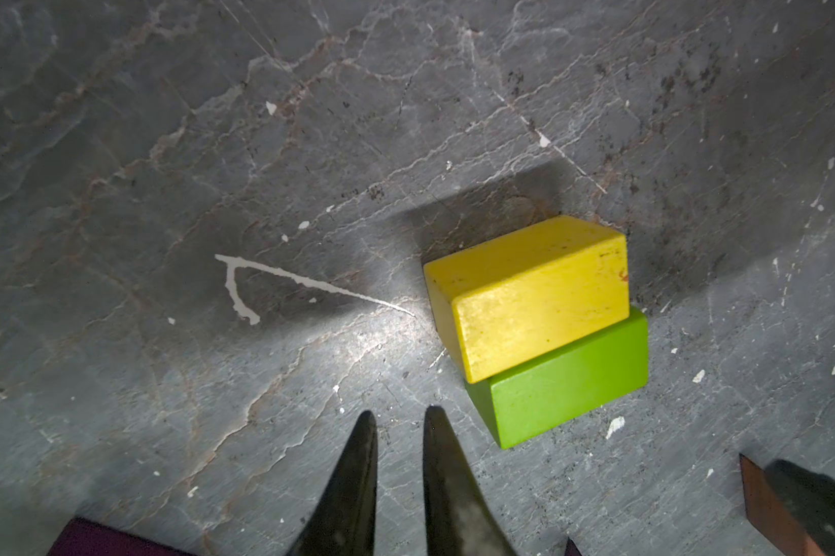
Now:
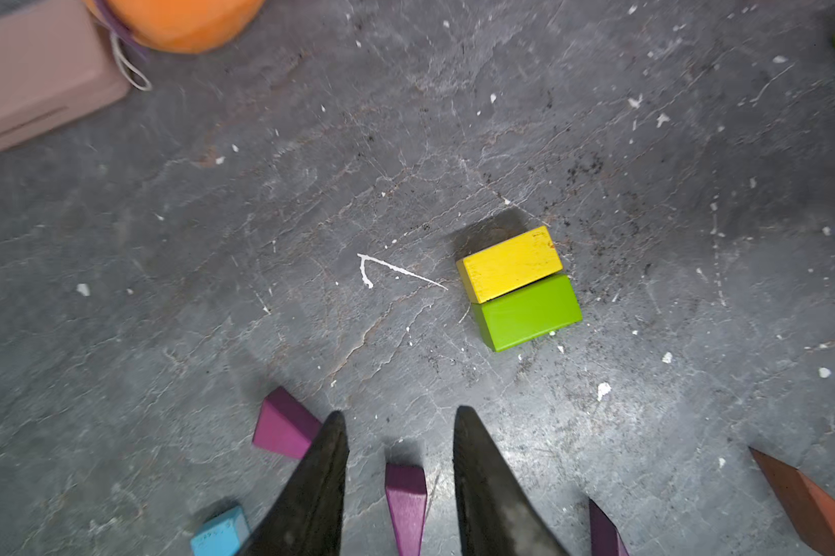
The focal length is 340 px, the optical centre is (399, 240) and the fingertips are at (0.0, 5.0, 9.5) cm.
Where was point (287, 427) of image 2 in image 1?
out of view
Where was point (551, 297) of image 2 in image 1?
[607, 359]
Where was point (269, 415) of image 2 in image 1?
out of view
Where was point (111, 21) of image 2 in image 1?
out of view
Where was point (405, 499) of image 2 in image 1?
out of view
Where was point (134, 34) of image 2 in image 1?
out of view
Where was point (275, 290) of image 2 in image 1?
[2, 347]
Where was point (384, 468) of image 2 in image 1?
out of view
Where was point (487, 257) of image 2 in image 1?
[502, 295]
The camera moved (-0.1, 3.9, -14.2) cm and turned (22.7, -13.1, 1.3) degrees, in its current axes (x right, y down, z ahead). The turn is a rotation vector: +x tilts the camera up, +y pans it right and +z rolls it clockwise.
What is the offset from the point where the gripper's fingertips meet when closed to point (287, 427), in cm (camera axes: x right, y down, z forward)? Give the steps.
Same point in image 1: out of view, so can't triangulate
Estimated depth ≈ 20.6 cm
Right of the camera ≈ -6.8 cm
Down from the camera ≈ 10.6 cm
Offset = (right, down, depth) - fingertips = (-6.8, 10.6, 20.6) - (0.0, 5.0, 9.5) = (-6.8, 5.6, 11.1) cm
Would closing now pinch that exact spot? no
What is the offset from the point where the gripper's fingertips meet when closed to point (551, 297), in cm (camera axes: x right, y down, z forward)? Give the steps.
Same point in image 1: (607, 359)
Lens distortion: small
Corrected for the turn = (607, 359) rotated by (-22.7, 13.1, -1.3) degrees = (838, 597)
Parallax in y = 597 - 297 = 300 px
Pixels from centre = 597 - 240 = 357 px
Depth = (focal length · move down - pixels from centre · move ahead) / parallax = (340 · 3.9 - 357 · (-14.2)) / 300 = (1326 - (-5069.4)) / 300 = 6395.4 / 300 = 21.3 cm
Right of the camera ≈ 9.5 cm
Down from the camera ≈ 3.4 cm
Offset = (right, down, depth) - fingertips = (9.5, 3.4, 21.3) - (0.0, 5.0, 9.5) = (9.5, -1.6, 11.8) cm
Would closing now pinch that exact spot? no
